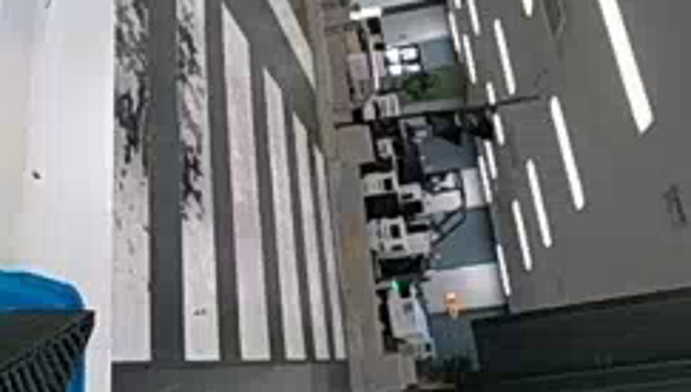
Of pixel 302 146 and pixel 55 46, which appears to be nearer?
pixel 55 46

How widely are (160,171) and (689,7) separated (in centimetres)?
303.9

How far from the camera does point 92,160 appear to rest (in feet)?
2.195

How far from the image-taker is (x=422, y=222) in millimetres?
8025

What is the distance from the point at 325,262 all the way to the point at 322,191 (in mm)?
822

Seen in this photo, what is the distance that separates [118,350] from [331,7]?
5.672 metres

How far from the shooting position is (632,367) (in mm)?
1531

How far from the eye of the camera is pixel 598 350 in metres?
1.613

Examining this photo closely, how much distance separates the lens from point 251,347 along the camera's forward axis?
355.8 centimetres

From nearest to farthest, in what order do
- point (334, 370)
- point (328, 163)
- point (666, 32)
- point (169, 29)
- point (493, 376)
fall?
point (493, 376)
point (169, 29)
point (666, 32)
point (334, 370)
point (328, 163)

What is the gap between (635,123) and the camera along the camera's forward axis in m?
4.663

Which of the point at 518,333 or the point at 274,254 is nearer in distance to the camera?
the point at 518,333

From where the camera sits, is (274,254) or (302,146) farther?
(302,146)

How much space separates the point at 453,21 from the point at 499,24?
511 millimetres

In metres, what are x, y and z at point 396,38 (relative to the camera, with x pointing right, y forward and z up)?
(0.596, 7.183, 1.867)

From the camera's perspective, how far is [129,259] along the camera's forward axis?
2.269 metres

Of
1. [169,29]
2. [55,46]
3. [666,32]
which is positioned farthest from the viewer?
[666,32]

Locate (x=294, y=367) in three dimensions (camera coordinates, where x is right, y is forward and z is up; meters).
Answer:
(-0.369, 4.458, -1.204)

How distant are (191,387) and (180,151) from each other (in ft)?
3.479

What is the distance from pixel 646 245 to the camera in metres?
4.957

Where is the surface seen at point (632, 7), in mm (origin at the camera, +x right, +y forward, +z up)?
(1980, 4252, 1312)

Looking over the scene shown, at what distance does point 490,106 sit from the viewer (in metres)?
7.031

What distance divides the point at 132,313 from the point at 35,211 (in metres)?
1.794
